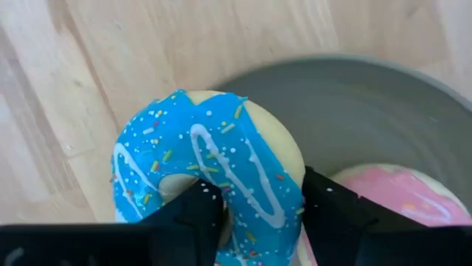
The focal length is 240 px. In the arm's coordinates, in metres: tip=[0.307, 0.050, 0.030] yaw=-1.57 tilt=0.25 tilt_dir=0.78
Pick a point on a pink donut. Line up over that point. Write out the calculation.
Pink donut: pixel (402, 193)
Where the gripper would land: (259, 174)
Gap right in the picture ≈ 0.065 m
Gap up in the picture ≈ -0.009 m
Picture right, in the arm's axes = (cos(yaw), sin(yaw)) = (cos(-1.57), sin(-1.57)) = (0.001, -1.000)
Picture up, in the arm's axes = (-sin(yaw), cos(yaw)) = (1.000, 0.001)
Move = gap right · picture right + gap up · picture up = 0.065 · (0.001, -1.000) + (-0.009) · (1.000, 0.001) = (-0.009, -0.065) m
Goal = tip + move = (0.307, 0.050) + (-0.009, -0.065) = (0.298, -0.015) m
Distance to move = √((-0.009)² + (-0.065)²) = 0.066 m
Lined up before the move (within 0.02 m)? 0.066 ≥ 0.02, so no
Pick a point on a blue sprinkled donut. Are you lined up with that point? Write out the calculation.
Blue sprinkled donut: pixel (207, 148)
Where the gripper would land: (259, 174)
Gap right in the picture ≈ -0.015 m
Gap up in the picture ≈ 0.018 m
Picture right, in the arm's axes = (cos(yaw), sin(yaw)) = (cos(-1.57), sin(-1.57)) = (0.001, -1.000)
Picture up, in the arm's axes = (-sin(yaw), cos(yaw)) = (1.000, 0.001)
Move = gap right · picture right + gap up · picture up = -0.015 · (0.001, -1.000) + 0.018 · (1.000, 0.001) = (0.018, 0.015) m
Goal = tip + move = (0.307, 0.050) + (0.018, 0.015) = (0.325, 0.065) m
Distance to move = √(0.018² + 0.015²) = 0.023 m
Lined up (within 0.02 m)? 0.023 ≥ 0.02, so no
